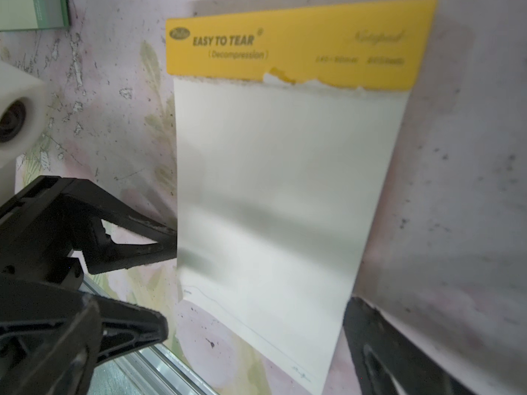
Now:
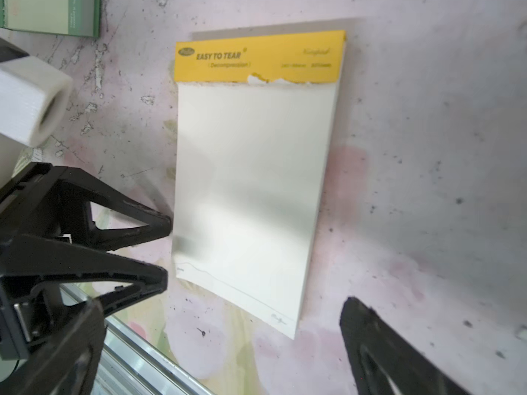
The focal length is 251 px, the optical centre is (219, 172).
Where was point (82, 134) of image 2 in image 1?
[75, 136]
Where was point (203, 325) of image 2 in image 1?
[211, 336]
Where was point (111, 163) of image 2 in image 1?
[104, 165]
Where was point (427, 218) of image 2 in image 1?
[490, 239]
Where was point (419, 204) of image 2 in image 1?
[477, 218]
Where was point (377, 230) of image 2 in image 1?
[411, 251]
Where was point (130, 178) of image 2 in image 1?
[123, 181]
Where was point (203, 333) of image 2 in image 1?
[212, 344]
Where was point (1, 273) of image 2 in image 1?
out of view
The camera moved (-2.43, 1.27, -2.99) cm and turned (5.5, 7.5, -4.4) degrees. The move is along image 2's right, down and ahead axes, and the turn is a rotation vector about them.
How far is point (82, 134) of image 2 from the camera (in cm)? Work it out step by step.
Match in image 1: (75, 136)
Lens distortion: small
Without the rotation = (75, 136) rotated by (-5.5, -7.5, 4.4) degrees = (32, 145)
Shift in x = 32 - 82 = -50 px
Pixels from centre = 32 - 219 = -187 px
Depth = (focal length · move right - pixels from centre · move ahead) / shift = (251 · (-2.43) - (-187) · (-2.99)) / (-50) = (-609.93 - 559.13) / (-50) = -1169.06 / (-50) = 23.4 cm
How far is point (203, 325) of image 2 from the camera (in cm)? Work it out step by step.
Match in image 1: (211, 336)
Lens distortion: small, but non-square pixels can throw off triangulation
Estimated depth ≈ 19.2 cm
